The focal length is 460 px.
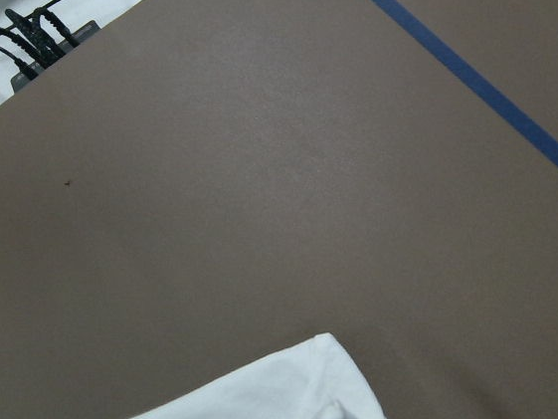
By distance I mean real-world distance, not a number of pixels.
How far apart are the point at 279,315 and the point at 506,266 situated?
0.114 metres

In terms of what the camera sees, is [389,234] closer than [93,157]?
Yes

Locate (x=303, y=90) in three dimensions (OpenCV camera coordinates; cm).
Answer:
(1.5, -7.0, 26.9)

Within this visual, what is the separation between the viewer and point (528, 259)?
220 mm

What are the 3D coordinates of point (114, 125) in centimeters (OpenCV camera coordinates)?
(-10.0, -5.1, 28.2)

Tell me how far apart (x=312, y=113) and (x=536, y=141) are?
0.391ft

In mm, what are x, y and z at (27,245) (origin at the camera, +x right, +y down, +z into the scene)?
(-145, 21, 267)

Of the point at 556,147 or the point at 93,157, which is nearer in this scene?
the point at 556,147

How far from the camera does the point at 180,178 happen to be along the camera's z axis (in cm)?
26.4

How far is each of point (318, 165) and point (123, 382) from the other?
0.497 ft

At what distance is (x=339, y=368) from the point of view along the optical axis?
0.672 ft

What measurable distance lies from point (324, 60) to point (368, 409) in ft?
0.624

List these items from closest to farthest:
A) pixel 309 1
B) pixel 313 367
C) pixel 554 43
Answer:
pixel 313 367 → pixel 554 43 → pixel 309 1

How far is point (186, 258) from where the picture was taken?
249 mm

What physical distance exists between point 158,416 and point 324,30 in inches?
9.15

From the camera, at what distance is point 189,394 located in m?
0.224

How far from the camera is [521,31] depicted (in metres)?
0.257

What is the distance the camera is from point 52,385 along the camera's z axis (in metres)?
0.240

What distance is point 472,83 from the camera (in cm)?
25.3

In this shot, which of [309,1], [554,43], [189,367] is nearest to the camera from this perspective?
[189,367]

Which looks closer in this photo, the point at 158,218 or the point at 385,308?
the point at 385,308

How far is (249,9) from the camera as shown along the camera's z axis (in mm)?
292

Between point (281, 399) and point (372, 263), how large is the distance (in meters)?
0.078
